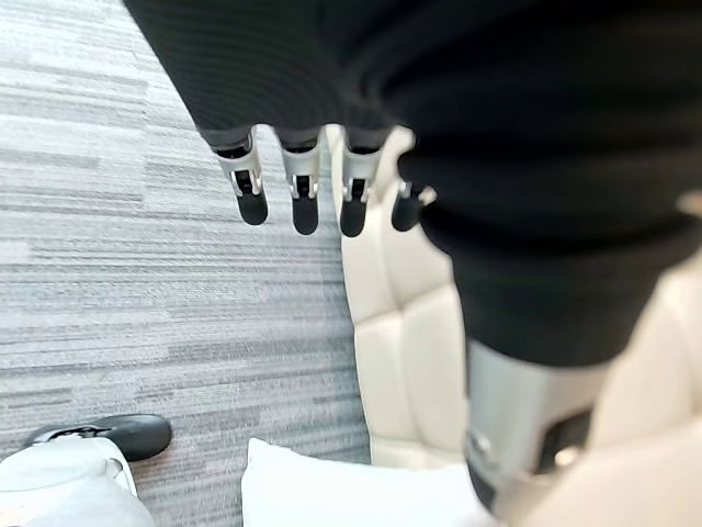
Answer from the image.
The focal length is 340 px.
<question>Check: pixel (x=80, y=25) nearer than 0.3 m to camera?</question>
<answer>No.</answer>
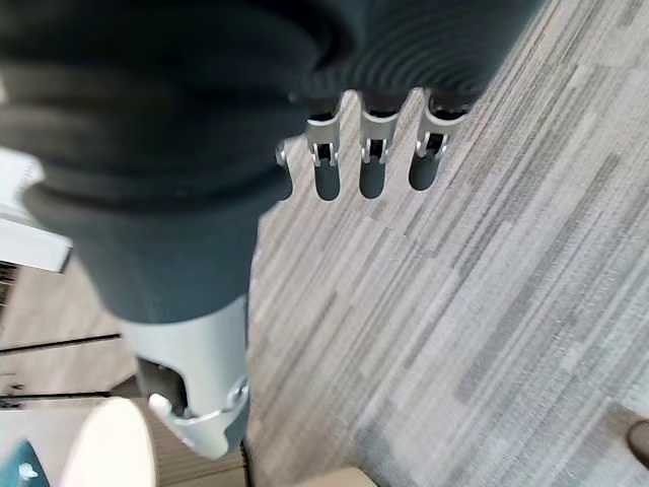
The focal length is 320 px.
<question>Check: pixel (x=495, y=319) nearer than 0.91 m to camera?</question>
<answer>Yes.</answer>
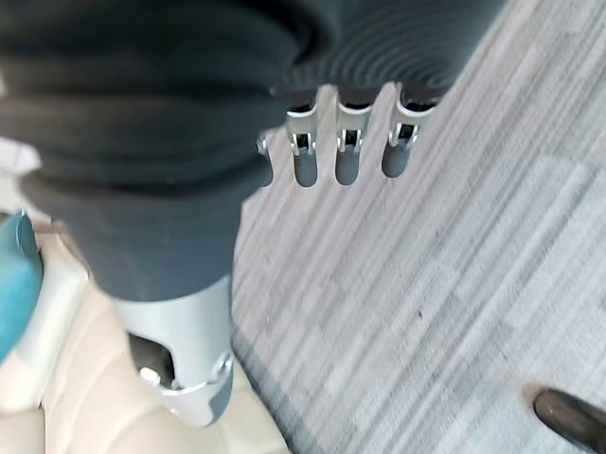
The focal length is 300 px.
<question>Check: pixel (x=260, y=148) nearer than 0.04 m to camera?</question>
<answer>No.</answer>
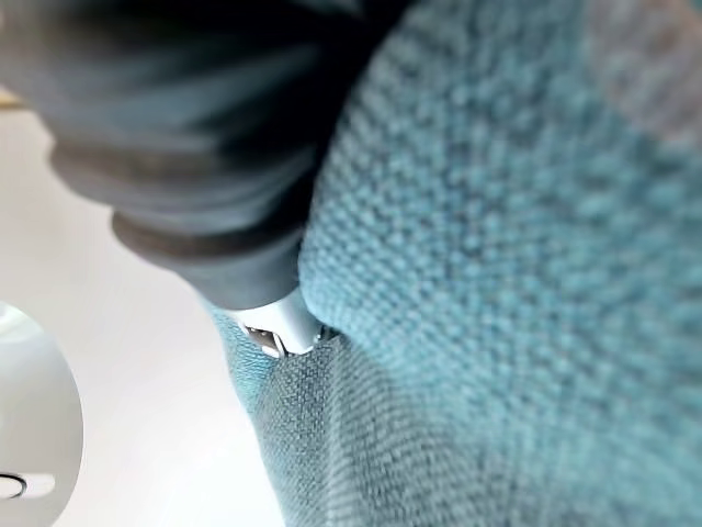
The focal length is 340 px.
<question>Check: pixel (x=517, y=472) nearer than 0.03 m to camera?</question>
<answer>No.</answer>
